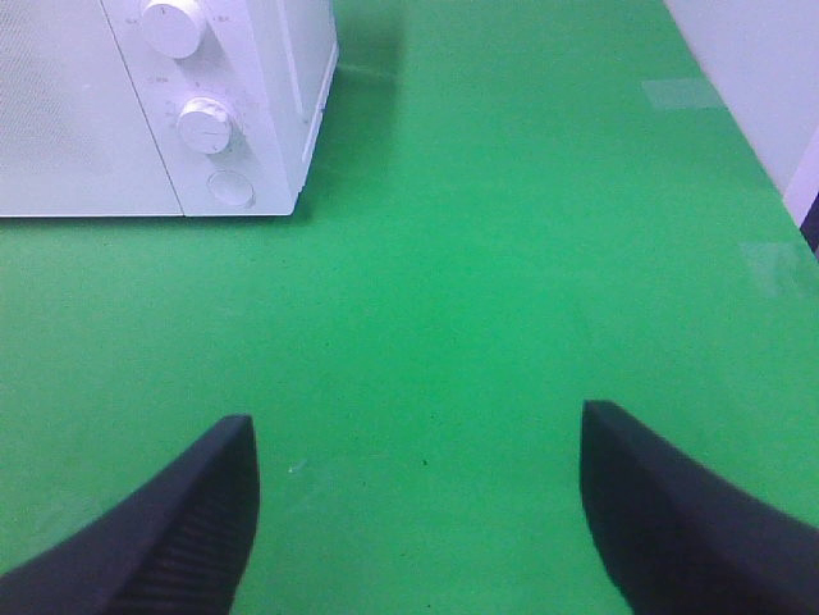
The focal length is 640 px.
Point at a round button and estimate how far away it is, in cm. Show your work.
Pixel: (172, 24)
Endpoints: (141, 29), (205, 29)
Size in the image = 205 - 141 = 64 px
Physical size ≈ 3.9 cm
Depth = focal length * physical size / size in the image = 640 * 3.9 / 64 = 39.0 cm
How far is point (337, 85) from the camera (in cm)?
70.6
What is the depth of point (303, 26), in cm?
54.9
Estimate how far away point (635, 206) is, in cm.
54.8
